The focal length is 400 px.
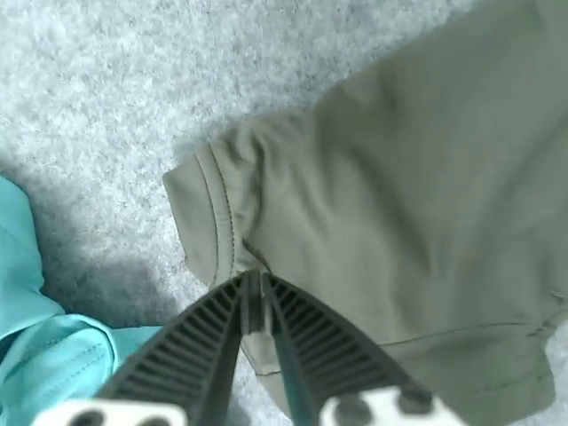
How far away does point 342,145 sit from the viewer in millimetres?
194

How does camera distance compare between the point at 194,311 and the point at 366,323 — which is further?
the point at 366,323

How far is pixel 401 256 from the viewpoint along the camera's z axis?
20.0cm

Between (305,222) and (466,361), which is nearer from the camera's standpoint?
(305,222)

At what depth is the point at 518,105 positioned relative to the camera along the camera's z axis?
187 millimetres

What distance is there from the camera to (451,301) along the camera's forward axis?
209 mm

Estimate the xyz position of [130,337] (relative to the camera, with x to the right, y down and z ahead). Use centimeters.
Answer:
(-7.5, 6.1, 20.0)

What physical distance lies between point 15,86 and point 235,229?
5.15 inches

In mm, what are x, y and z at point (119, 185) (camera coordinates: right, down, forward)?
(-85, -15, 208)

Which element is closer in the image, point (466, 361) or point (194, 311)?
point (194, 311)

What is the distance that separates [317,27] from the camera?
7.30 inches

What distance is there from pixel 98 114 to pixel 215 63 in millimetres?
64

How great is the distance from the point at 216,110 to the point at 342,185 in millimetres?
72

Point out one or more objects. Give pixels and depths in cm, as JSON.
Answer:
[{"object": "stitched hem", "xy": [209, 223], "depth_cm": 19.7}, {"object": "bench", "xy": [134, 80], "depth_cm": 19.6}, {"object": "olive shirt", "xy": [399, 177], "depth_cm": 19.8}]

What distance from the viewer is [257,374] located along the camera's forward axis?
22.9 centimetres

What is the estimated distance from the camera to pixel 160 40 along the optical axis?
19.1cm

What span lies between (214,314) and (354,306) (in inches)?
4.59

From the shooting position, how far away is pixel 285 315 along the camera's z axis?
0.107m
